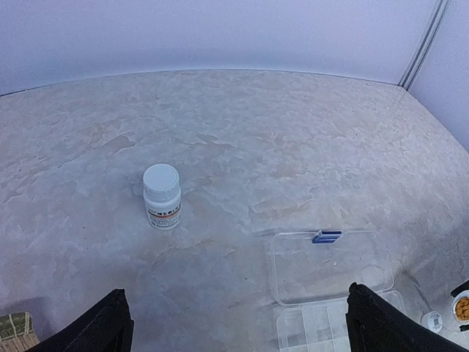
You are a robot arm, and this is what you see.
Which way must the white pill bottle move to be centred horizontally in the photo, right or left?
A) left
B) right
B) right

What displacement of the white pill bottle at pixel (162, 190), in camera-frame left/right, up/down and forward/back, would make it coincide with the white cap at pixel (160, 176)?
4 mm to the left, 11 mm up, 7 mm forward

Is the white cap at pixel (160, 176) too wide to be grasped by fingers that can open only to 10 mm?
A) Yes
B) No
A) Yes

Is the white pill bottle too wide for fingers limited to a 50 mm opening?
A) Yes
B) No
B) No

